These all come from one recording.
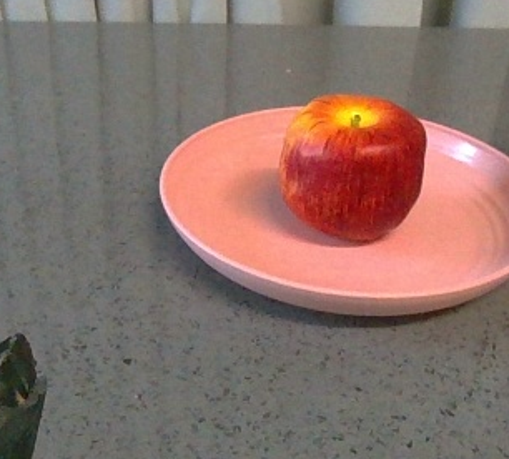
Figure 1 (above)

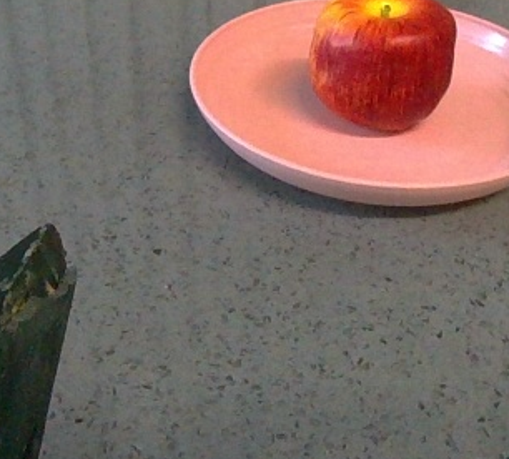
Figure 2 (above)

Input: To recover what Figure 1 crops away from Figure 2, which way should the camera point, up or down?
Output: down
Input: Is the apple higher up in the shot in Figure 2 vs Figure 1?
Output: yes
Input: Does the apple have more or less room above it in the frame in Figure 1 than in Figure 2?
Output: more
